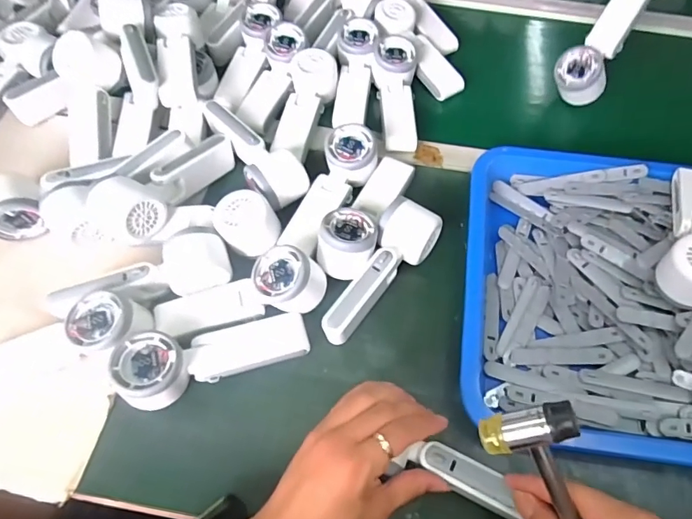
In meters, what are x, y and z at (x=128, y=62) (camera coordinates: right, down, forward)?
(-0.257, -0.236, 0.578)

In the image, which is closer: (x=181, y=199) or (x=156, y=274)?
(x=156, y=274)

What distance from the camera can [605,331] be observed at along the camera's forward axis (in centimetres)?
43.3

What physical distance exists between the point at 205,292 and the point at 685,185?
20.18 inches

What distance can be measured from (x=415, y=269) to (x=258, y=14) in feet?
1.413

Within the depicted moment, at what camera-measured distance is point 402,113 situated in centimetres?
57.8

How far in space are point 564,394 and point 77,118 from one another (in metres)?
0.620

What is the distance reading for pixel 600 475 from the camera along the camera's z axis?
387 mm

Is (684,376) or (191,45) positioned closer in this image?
(684,376)

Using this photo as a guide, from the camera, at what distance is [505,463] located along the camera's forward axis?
0.391m

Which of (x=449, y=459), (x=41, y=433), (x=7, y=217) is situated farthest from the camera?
(x=7, y=217)

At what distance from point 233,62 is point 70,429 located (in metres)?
0.476

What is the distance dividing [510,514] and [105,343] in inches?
14.39

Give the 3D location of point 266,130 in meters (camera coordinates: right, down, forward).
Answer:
(-0.097, -0.161, 0.586)

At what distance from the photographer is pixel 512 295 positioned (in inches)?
18.39

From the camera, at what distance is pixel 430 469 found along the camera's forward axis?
360mm

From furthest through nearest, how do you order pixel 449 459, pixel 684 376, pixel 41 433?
1. pixel 41 433
2. pixel 684 376
3. pixel 449 459

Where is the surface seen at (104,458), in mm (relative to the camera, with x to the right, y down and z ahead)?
(-213, 178, 435)

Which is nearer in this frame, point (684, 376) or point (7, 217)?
point (684, 376)

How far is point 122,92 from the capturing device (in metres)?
0.602

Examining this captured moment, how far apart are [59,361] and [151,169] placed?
20.7cm

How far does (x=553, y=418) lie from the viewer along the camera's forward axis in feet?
0.892

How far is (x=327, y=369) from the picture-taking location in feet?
1.492
